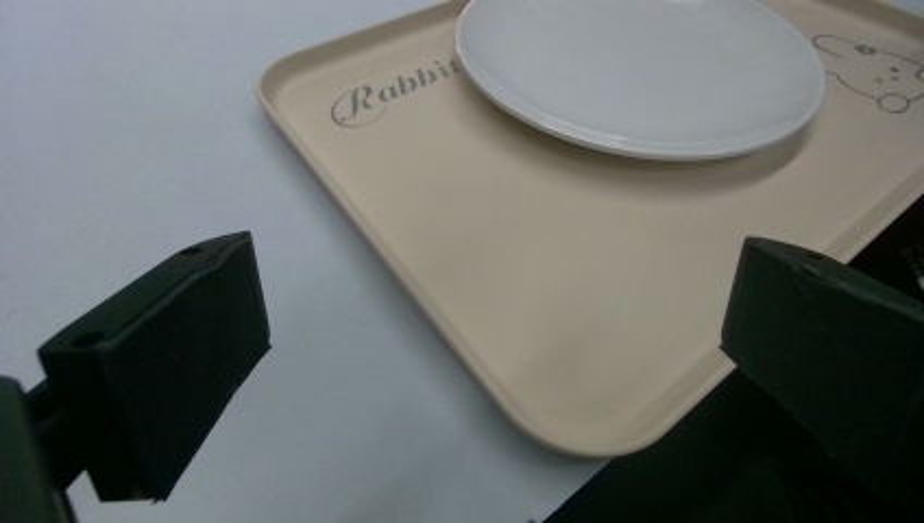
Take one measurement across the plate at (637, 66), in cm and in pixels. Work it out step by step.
Real span ≈ 18.8 cm
Edges: (471, 80), (824, 80)
Span in the image = 824 - 471 = 353 px
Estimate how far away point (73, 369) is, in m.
0.055
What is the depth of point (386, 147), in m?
0.238
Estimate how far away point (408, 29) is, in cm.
29.8
